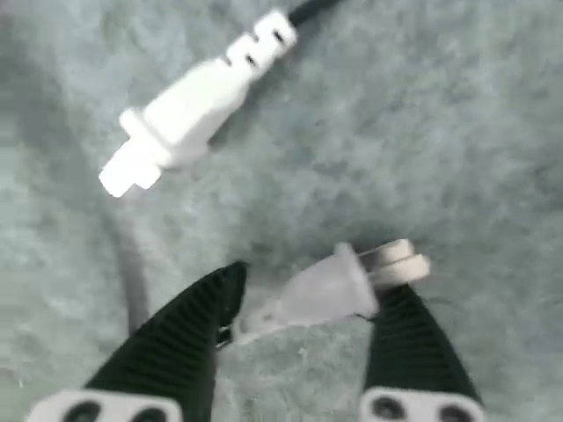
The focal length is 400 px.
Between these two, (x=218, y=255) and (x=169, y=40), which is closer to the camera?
(x=169, y=40)

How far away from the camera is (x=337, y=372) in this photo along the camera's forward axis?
0.133 meters

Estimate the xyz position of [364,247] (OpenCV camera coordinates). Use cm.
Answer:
(2.0, 1.0, 10.8)

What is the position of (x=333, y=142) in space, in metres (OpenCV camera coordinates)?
(0.010, -0.016, 0.094)

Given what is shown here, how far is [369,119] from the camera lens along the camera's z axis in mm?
91

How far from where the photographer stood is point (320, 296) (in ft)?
0.318

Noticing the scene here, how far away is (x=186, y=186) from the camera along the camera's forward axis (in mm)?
104

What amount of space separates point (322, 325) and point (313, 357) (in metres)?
0.014

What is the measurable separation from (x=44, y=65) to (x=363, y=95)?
0.243ft

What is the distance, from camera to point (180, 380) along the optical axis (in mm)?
83

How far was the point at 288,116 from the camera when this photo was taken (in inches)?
3.63

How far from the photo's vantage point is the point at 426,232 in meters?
0.106

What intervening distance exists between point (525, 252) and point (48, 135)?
0.127 m

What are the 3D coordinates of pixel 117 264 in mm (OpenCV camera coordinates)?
(-52, 16, 119)

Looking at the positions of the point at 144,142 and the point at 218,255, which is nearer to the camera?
the point at 144,142

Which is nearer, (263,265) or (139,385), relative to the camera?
(139,385)

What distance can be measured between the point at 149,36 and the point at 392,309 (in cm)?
8.6

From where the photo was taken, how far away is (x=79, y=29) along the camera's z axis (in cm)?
8.8

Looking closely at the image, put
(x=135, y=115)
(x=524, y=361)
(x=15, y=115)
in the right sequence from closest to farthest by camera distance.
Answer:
(x=135, y=115)
(x=15, y=115)
(x=524, y=361)

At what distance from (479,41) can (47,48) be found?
0.095 metres

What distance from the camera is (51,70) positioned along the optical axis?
93 millimetres

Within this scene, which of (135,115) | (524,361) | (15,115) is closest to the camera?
(135,115)

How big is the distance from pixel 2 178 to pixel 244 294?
7.4 cm
